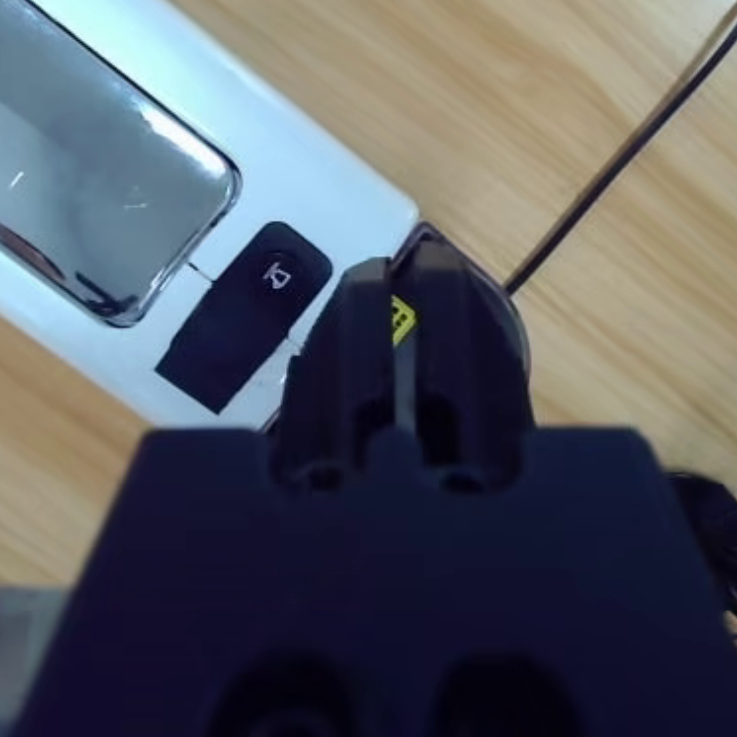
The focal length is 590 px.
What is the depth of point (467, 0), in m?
0.364
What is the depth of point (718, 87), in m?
0.380
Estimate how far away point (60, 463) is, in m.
0.353
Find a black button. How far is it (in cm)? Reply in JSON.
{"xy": [249, 307], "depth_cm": 14.2}
